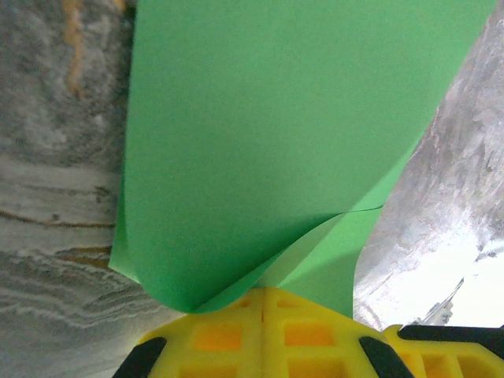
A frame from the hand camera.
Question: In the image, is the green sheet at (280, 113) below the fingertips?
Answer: No.

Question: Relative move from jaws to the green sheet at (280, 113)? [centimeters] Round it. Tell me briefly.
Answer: Roughly 0cm right, 6cm up and 1cm back.

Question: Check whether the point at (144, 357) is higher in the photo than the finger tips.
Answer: No.

